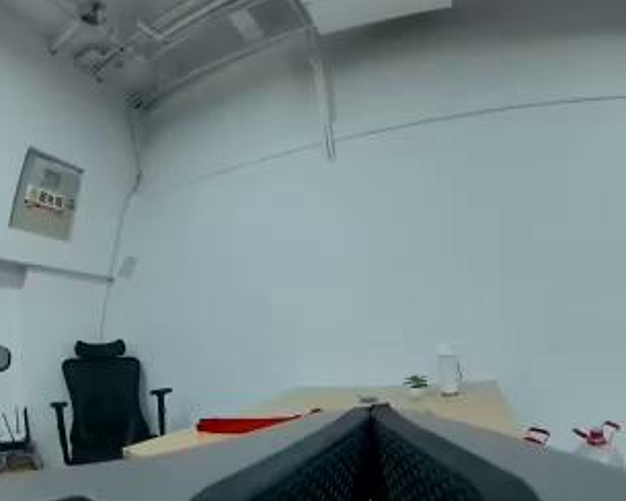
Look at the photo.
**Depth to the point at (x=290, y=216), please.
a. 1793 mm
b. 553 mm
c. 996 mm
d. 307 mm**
a

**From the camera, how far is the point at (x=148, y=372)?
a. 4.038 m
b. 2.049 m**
b

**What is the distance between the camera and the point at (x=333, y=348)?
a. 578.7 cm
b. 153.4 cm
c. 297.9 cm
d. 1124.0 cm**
b

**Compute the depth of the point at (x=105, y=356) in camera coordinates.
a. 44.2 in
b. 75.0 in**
b

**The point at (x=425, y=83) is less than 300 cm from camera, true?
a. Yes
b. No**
a

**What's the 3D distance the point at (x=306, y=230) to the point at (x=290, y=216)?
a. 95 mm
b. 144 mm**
b

